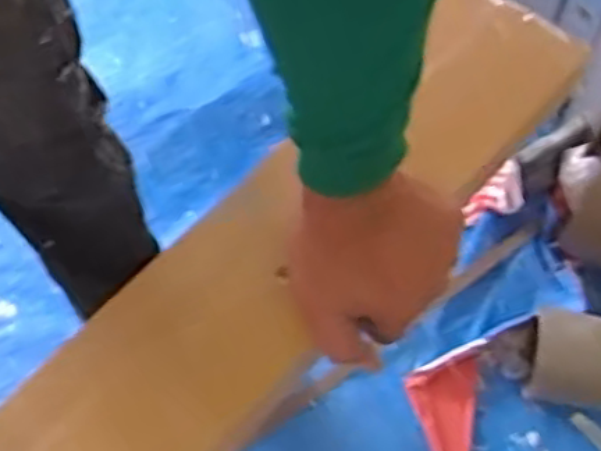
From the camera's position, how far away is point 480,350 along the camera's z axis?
48.93 inches

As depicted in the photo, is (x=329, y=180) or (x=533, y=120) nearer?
(x=329, y=180)

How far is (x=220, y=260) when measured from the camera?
60.8cm

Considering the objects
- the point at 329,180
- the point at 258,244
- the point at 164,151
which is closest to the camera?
the point at 329,180

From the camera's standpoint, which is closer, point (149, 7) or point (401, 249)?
point (401, 249)

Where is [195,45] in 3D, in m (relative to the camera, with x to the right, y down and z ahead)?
(-0.178, -0.304, 1.499)

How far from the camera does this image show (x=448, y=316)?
1249mm

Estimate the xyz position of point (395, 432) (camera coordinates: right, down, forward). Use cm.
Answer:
(13.1, 28.4, 120.4)

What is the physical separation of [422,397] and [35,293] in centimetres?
58.8

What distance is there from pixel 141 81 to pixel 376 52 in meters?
1.074

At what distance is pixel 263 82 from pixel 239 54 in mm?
73

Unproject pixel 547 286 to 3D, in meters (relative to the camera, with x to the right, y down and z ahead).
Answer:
(0.357, 0.088, 1.285)

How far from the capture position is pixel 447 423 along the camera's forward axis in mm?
1204

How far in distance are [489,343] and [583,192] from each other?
266 mm

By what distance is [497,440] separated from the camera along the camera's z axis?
120.2 centimetres

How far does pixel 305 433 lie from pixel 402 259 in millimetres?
733

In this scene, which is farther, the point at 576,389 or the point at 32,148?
the point at 576,389

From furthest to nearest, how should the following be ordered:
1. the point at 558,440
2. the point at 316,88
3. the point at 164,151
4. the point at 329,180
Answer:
the point at 164,151
the point at 558,440
the point at 329,180
the point at 316,88

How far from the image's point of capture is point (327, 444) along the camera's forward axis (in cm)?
121.1

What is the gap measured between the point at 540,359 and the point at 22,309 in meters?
0.753

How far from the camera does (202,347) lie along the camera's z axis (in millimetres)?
571

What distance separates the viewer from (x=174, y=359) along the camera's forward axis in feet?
1.871

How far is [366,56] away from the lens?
0.447 m
